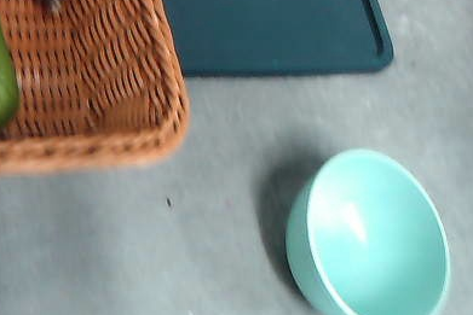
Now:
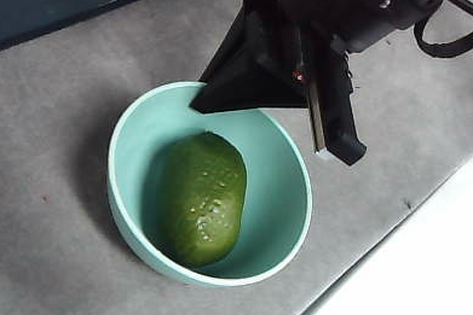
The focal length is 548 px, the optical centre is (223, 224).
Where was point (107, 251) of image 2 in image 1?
[259, 263]
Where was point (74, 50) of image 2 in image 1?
[281, 97]
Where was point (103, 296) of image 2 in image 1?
[246, 298]
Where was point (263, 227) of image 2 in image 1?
[390, 293]
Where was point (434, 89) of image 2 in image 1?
out of view
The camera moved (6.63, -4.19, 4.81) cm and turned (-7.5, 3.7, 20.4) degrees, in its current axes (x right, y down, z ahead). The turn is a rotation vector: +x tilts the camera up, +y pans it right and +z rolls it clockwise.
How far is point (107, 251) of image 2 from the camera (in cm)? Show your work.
Match in image 1: (259, 263)
Lens distortion: small
With the camera's turn undone = (259, 263) rotated by (7.5, -3.7, -20.4) degrees = (223, 184)
Parallax in x = 223 − 107 = 116 px
Pixels from centre = 223 − 223 = 0 px
Depth = (focal length × move right − pixels from centre × move ahead) ÷ parallax = (548 × 6.63 − 0 × 4.81) ÷ 116 = (3633.24 − 0) ÷ 116 = 3633.24 ÷ 116 = 31.3 cm
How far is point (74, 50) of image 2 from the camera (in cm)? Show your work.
Match in image 1: (281, 97)
Lens distortion: small
With the camera's turn undone = (281, 97) rotated by (7.5, -3.7, -20.4) degrees = (185, 14)
Parallax in x = 185 − 74 = 111 px
Pixels from centre = 185 − 223 = -38 px
Depth = (focal length × move right − pixels from centre × move ahead) ÷ parallax = (548 × 6.63 − (-38) × 4.81) ÷ 111 = (3633.24 − (-182.78)) ÷ 111 = 3816.02 ÷ 111 = 34.4 cm
